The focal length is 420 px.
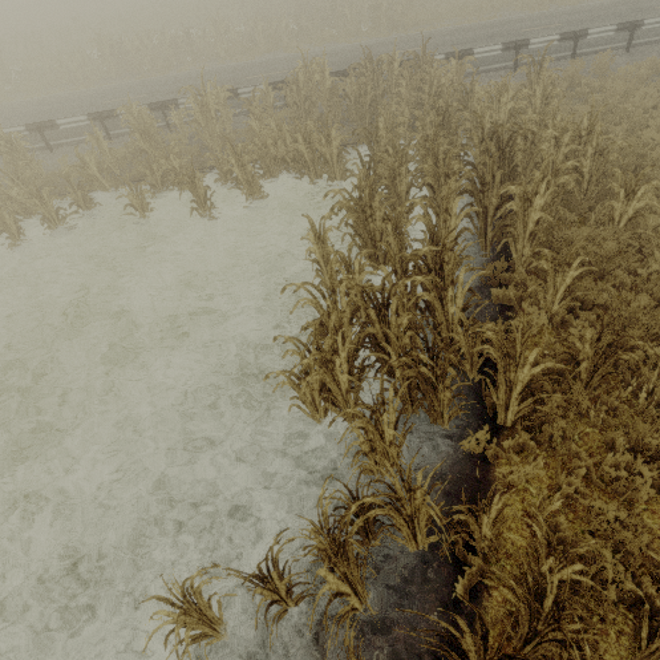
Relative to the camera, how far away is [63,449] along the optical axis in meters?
6.73

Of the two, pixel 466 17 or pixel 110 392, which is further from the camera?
pixel 466 17

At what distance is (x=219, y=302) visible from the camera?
28.1 feet

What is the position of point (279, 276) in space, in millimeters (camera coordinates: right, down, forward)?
(-1041, -1124, 8720)

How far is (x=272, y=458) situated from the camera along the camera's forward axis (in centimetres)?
580

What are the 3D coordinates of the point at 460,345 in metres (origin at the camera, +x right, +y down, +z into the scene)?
(1.58, 0.18, 5.18)

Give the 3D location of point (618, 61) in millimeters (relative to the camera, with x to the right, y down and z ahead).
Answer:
(9746, -9089, 13485)

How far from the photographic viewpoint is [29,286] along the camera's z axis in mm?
9990

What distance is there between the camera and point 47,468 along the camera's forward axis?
6.55 metres

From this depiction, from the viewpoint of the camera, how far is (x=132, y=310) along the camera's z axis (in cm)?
888

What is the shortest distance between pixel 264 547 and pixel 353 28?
24.3 metres

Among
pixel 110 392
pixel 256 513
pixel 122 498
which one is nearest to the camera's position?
pixel 256 513

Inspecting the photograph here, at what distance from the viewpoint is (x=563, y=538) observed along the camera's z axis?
4303 millimetres

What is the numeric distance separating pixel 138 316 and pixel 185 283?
1.19 m

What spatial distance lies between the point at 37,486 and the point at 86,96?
59.3 ft

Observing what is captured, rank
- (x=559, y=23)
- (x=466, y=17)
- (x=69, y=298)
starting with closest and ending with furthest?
(x=69, y=298), (x=559, y=23), (x=466, y=17)

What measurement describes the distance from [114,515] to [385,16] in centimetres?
2587

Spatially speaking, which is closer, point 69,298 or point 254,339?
point 254,339

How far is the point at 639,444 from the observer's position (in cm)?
466

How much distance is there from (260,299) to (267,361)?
168 centimetres

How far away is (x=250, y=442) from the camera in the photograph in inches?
238
